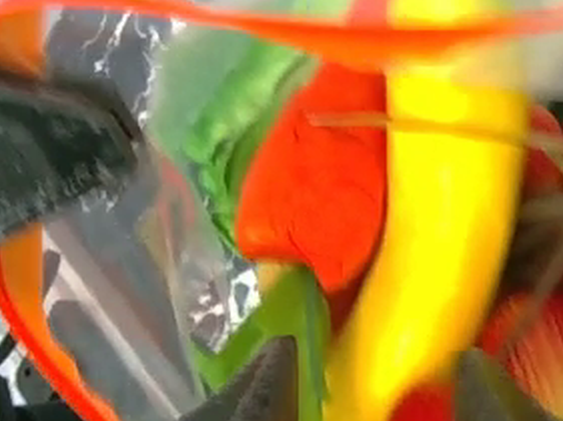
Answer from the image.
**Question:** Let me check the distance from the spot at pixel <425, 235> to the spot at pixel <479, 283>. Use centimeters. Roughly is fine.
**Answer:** roughly 2 centimeters

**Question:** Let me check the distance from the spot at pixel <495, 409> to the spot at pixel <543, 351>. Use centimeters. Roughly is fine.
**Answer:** roughly 10 centimeters

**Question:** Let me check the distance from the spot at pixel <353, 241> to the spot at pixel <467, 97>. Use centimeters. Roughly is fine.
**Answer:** roughly 5 centimeters

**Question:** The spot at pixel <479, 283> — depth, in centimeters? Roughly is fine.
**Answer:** roughly 20 centimeters

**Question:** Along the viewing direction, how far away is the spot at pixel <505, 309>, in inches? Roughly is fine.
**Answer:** roughly 8 inches

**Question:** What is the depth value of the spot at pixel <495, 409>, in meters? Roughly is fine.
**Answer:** roughly 0.11 meters

